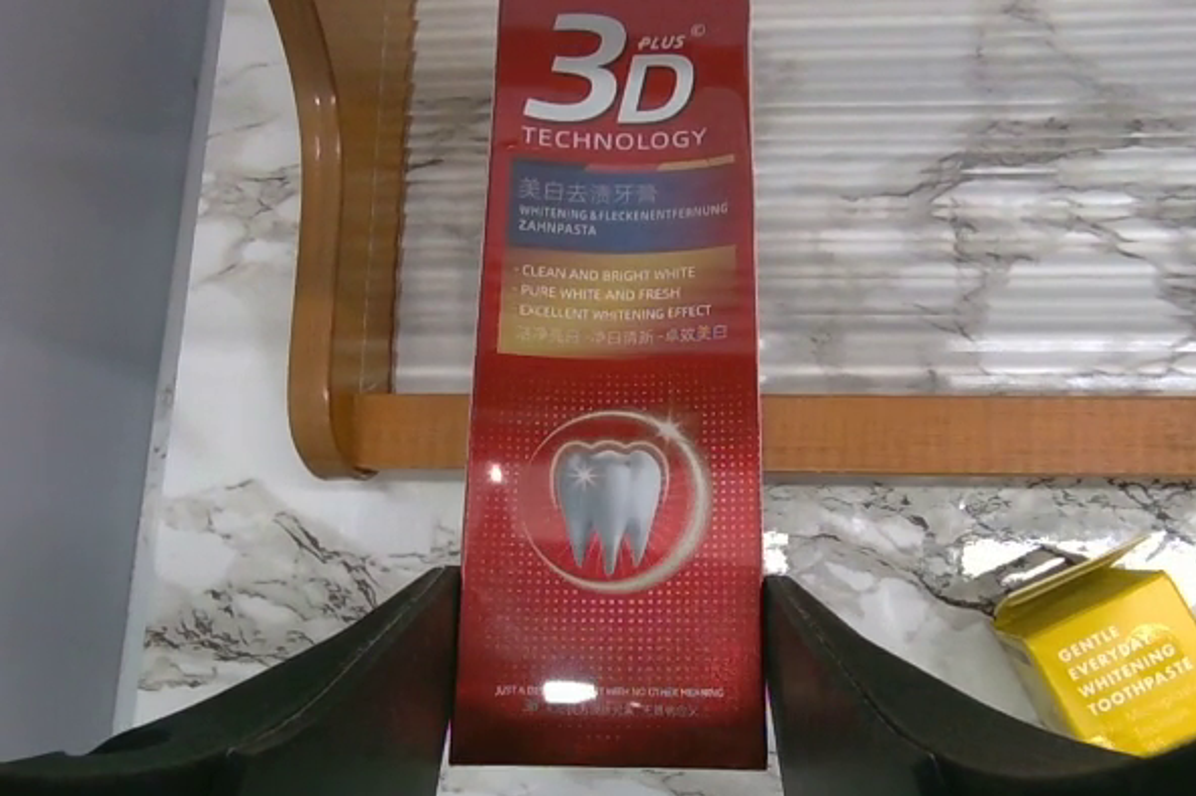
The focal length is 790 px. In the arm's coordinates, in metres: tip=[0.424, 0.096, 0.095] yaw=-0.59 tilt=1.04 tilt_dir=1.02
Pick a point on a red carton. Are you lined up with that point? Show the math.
Red carton: at (613, 405)
Where the gripper would land if lowered vertically: (617, 594)
Offset right in the picture ≈ 0.000 m
Offset up in the picture ≈ 0.034 m
Picture right, in the arm's axes = (cos(yaw), sin(yaw)) = (cos(-0.59), sin(-0.59)) = (0.831, -0.556)
Picture up, in the arm's axes = (-sin(yaw), cos(yaw)) = (0.556, 0.831)
Move = offset right × picture right + offset up × picture up = 0.000 × (0.831, -0.556) + 0.034 × (0.556, 0.831) = (0.019, 0.028) m
Target = tip + move = (0.424, 0.096) + (0.019, 0.028) = (0.443, 0.124) m
Distance to move = √(0.019² + 0.028²) = 0.034 m
Lined up (within 0.02 m)? 0.034 ≥ 0.02, so no
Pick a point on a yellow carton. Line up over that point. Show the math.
Yellow carton: at (1122, 657)
Where the gripper would land if lowered vertically: (617, 594)
Offset right in the picture ≈ 0.111 m
Offset up in the picture ≈ -0.013 m
Picture right, in the arm's axes = (cos(yaw), sin(yaw)) = (cos(-0.59), sin(-0.59)) = (0.831, -0.556)
Picture up, in the arm's axes = (-sin(yaw), cos(yaw)) = (0.556, 0.831)
Move = offset right × picture right + offset up × picture up = 0.111 × (0.831, -0.556) + (-0.013) × (0.556, 0.831) = (0.085, -0.073) m
Target = tip + move = (0.424, 0.096) + (0.085, -0.073) = (0.509, 0.023) m
Distance to move = √(0.085² + (-0.073)²) = 0.112 m
Already lined up (within 0.02 m)? 0.112 ≥ 0.02, so no
